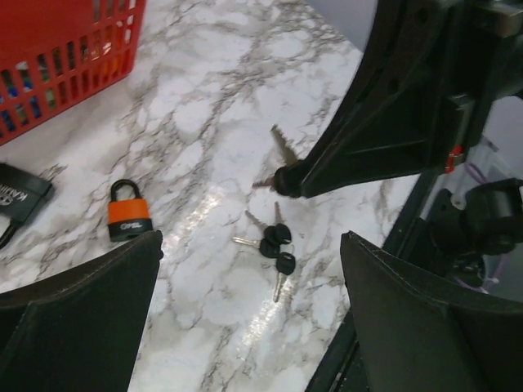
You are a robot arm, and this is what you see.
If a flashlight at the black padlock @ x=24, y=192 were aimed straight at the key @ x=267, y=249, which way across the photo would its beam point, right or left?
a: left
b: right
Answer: b
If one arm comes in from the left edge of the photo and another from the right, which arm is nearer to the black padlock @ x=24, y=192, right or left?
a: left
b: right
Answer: a
